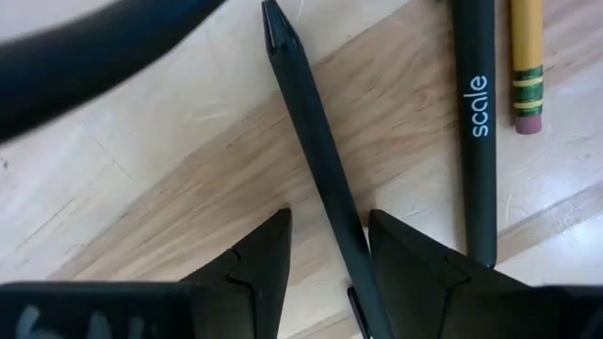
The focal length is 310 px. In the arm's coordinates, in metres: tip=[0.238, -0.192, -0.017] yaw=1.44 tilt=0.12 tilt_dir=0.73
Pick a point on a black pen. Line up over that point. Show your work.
Black pen: pixel (320, 169)
Going straight down, the gripper lands at: (331, 225)
Error right in the picture ≈ -0.005 m
Error up in the picture ≈ 0.025 m
Picture right, in the arm's axes = (cos(yaw), sin(yaw)) = (cos(1.44), sin(1.44)) = (0.130, 0.991)
Picture up, in the arm's axes = (-sin(yaw), cos(yaw)) = (-0.991, 0.130)
Move = error right × picture right + error up × picture up = -0.005 × (0.130, 0.991) + 0.025 × (-0.991, 0.130) = (-0.025, -0.002) m
Target = tip + move = (0.238, -0.192) + (-0.025, -0.002) = (0.213, -0.194) m
Length of the move = √((-0.025)² + (-0.002)²) = 0.025 m
Lined up before the move (within 0.02 m)? 0.025 ≥ 0.02, so no
